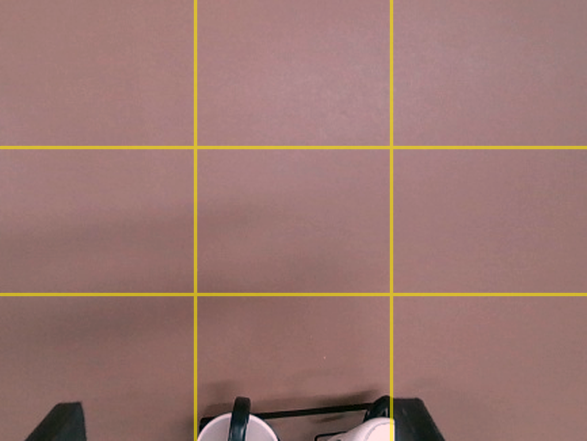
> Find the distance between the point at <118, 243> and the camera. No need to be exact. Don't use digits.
Six hundred two millimetres.
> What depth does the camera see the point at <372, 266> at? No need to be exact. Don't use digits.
Six hundred thirteen millimetres.
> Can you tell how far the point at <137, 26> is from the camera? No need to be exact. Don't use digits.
Five hundred sixty-three millimetres.
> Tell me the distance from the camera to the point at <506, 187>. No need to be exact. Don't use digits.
Six hundred two millimetres.
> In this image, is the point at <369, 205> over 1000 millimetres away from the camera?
No.
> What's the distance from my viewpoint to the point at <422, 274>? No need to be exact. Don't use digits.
Six hundred seventeen millimetres.
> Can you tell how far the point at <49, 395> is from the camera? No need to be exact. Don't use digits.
Six hundred thirty millimetres.
